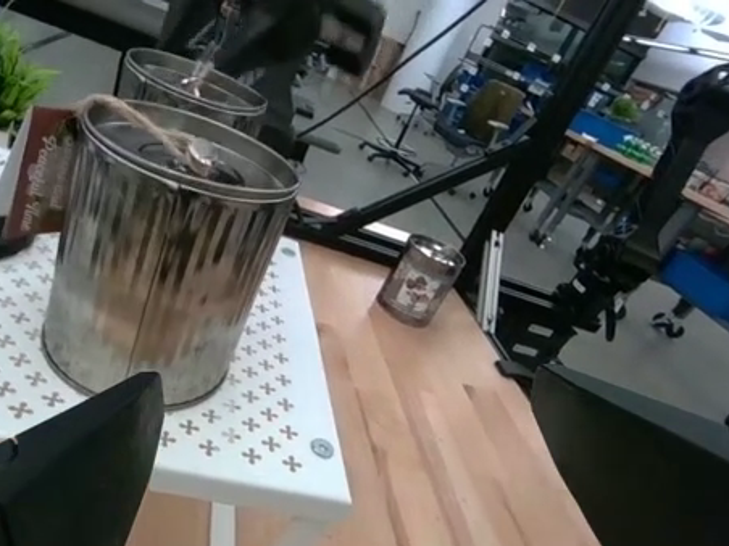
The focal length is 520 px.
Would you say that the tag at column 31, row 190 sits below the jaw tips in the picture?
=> no
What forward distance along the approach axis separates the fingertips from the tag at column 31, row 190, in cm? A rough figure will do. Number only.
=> 8
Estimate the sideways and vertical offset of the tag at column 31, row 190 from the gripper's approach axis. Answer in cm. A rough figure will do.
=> left by 10, then up by 3
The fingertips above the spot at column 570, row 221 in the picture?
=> no
